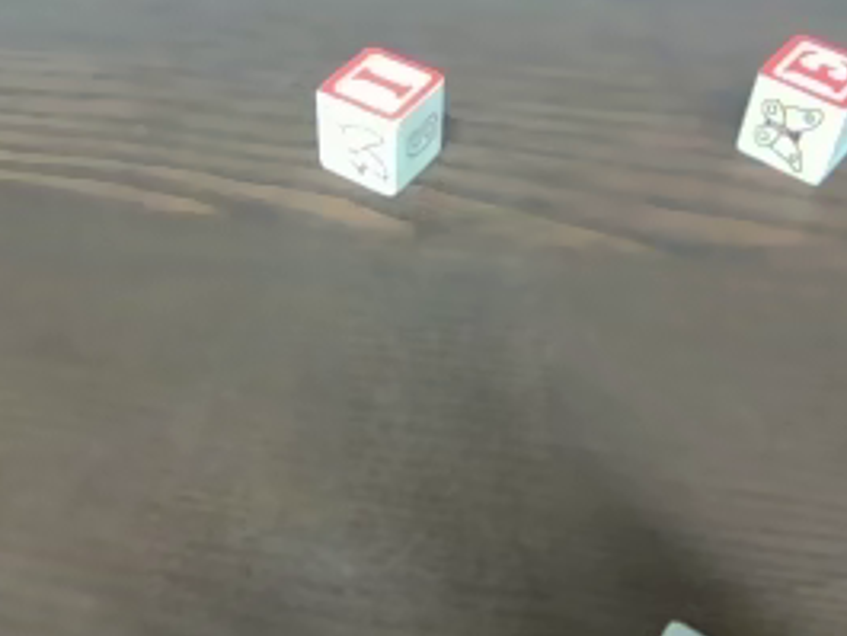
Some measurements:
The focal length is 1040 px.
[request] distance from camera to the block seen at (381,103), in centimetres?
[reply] 31.4 centimetres
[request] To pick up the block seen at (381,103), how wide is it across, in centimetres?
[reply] 3.9 centimetres
